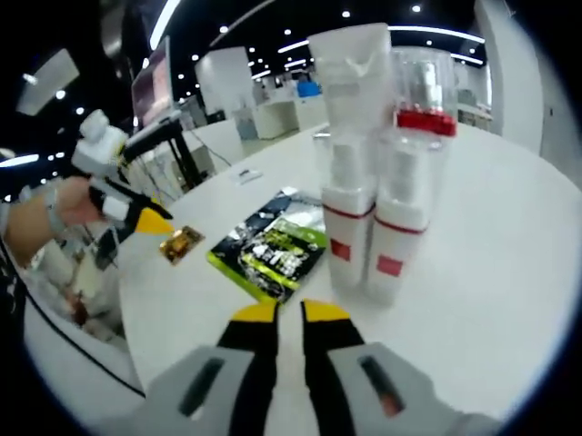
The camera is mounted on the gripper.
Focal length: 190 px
camera-to-point (372, 262) distance:
106mm
deeper of point (186, 155) and point (371, 122):
Point (186, 155)
point (372, 262) / point (186, 155) distance:
702mm
point (316, 240) vs point (189, 213) nearer:
Point (316, 240)
d(point (371, 122), point (189, 213)):
328mm
point (212, 328) distance from lens:
140mm
point (437, 124) depth from viewpoint:
69mm
est. distance point (212, 328) to point (437, 124):
222mm
